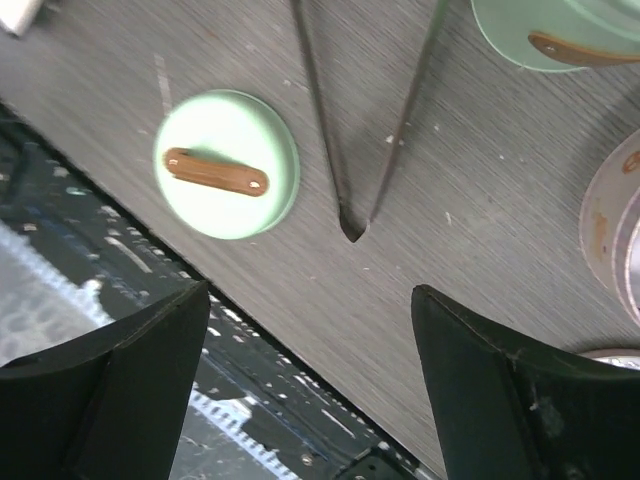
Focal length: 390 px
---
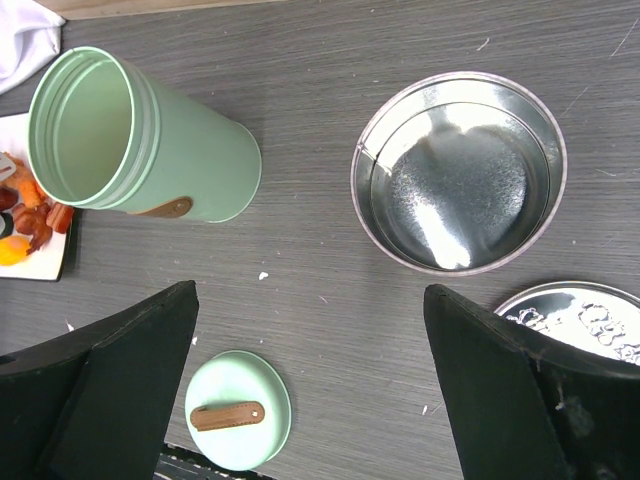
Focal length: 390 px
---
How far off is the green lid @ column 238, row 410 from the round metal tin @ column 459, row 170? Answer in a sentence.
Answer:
The direct distance between the round metal tin @ column 459, row 170 and the green lid @ column 238, row 410 works out to 0.280 meters.
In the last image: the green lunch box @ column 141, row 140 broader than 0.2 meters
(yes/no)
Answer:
No
